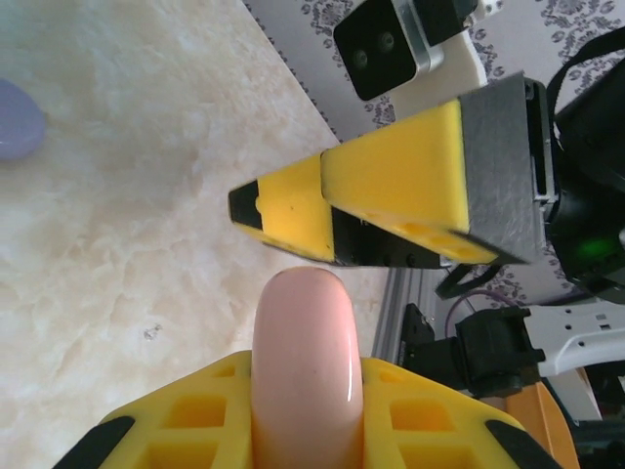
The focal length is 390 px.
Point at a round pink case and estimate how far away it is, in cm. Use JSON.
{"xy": [304, 322], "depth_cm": 6.8}
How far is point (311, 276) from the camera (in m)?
0.077
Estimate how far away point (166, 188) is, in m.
0.302
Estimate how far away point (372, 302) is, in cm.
48.5
